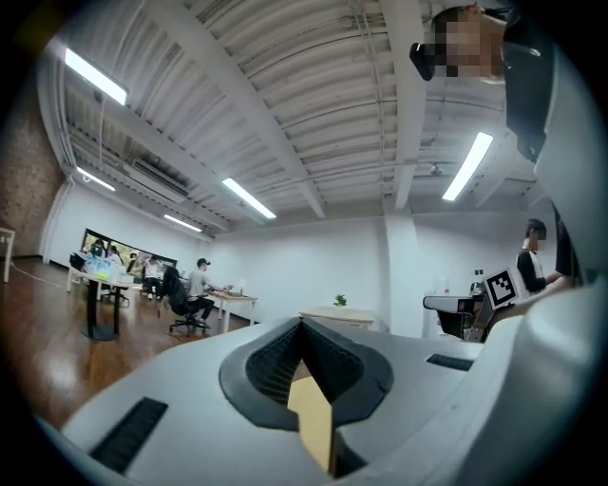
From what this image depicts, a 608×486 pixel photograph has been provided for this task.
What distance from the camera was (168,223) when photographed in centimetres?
333.5

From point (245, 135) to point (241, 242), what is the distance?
2.898 meters

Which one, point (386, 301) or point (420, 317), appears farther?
point (386, 301)

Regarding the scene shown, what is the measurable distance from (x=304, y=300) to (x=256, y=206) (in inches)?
76.88

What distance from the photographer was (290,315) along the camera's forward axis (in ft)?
8.894

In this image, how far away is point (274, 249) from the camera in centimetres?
335.3

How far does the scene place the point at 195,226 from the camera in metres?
4.076

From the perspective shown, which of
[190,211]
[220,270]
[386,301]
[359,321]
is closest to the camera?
[359,321]

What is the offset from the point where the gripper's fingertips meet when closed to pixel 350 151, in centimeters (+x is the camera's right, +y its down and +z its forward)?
(65.1, -129.2, 160.5)

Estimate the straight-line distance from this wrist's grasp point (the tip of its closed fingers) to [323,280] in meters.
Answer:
2.665

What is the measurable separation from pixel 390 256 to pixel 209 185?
334.8 cm

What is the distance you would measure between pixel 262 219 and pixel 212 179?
1.556 metres

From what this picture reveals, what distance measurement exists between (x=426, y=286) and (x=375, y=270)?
90.2cm

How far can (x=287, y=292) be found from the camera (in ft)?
9.475

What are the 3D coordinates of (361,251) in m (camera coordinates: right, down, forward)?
(1.098, 0.170, 2.521)

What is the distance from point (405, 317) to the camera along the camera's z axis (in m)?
1.757

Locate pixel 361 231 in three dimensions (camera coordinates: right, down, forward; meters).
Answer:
(1.143, -0.206, 2.622)

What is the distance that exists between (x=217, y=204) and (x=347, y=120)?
3.426m

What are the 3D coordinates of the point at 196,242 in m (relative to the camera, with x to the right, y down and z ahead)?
(-3.848, 0.025, 4.549)

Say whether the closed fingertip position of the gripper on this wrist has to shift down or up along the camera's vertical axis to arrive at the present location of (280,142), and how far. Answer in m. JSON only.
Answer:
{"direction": "up", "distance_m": 1.221}

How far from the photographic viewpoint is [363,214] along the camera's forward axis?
2631 mm

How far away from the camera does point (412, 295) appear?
1809mm

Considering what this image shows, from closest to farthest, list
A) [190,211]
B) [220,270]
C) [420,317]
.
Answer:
[420,317] < [190,211] < [220,270]

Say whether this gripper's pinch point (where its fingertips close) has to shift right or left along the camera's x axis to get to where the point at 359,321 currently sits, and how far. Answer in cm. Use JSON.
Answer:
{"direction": "right", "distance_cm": 63.6}

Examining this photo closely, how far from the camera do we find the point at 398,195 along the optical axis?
1.928 meters

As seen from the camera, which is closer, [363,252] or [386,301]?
[386,301]

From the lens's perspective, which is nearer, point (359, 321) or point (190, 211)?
point (359, 321)
